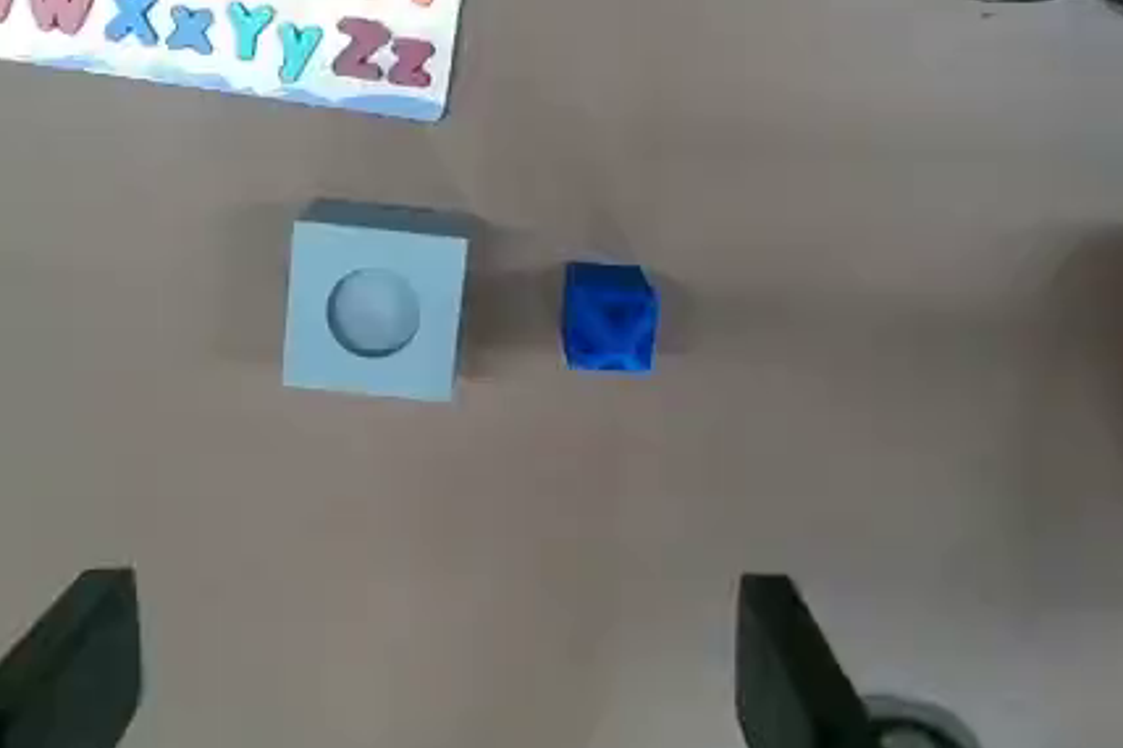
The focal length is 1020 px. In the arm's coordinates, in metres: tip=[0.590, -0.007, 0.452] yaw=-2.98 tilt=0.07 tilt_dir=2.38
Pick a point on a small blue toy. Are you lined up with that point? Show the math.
Small blue toy: pixel (612, 308)
Where the gripper would land: (462, 203)
Error right in the picture ≈ 0.079 m
Error up in the picture ≈ -0.047 m
Picture right, in the arm's axes = (cos(yaw), sin(yaw)) = (cos(-2.98), sin(-2.98)) = (-0.987, -0.161)
Picture up, in the arm's axes = (-sin(yaw), cos(yaw)) = (0.161, -0.987)
Move = error right × picture right + error up × picture up = 0.079 × (-0.987, -0.161) + (-0.047) × (0.161, -0.987) = (-0.086, 0.034) m
Target = tip + move = (0.590, -0.007) + (-0.086, 0.034) = (0.504, 0.027) m
Length of the move = √((-0.086)² + 0.034²) = 0.092 m
Lined up (within 0.02 m)? 0.092 ≥ 0.02, so no
